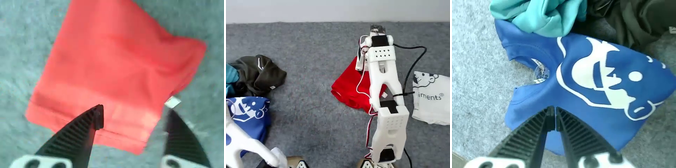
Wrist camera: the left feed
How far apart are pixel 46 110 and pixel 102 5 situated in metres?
0.150

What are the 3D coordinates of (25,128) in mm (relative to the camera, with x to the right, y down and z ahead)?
(-129, 64, 227)

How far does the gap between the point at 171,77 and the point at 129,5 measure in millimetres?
92

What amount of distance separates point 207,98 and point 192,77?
3.6 centimetres

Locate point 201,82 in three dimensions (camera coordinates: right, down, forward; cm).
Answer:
(10.5, -0.2, 19.2)

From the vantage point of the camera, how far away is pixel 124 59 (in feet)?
0.567

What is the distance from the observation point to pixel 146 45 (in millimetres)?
165

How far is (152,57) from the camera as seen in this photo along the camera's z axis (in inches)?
6.65

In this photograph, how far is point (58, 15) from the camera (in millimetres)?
173

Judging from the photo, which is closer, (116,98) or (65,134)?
(65,134)

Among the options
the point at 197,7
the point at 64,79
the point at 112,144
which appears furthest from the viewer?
the point at 112,144

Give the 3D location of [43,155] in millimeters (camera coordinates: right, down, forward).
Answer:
(-35, 35, 78)

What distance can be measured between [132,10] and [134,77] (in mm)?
71

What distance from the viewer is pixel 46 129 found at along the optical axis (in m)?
0.227

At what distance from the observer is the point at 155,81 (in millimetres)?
181

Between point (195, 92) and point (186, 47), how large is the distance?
0.197 feet

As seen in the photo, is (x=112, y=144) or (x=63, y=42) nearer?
(x=63, y=42)

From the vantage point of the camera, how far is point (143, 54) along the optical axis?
169 millimetres

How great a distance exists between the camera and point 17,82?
20.2 centimetres

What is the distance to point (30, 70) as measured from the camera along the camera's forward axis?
196 mm

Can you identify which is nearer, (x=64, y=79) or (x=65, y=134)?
(x=65, y=134)

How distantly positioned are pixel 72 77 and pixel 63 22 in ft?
0.207

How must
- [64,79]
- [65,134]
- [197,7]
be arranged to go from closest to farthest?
[65,134], [197,7], [64,79]
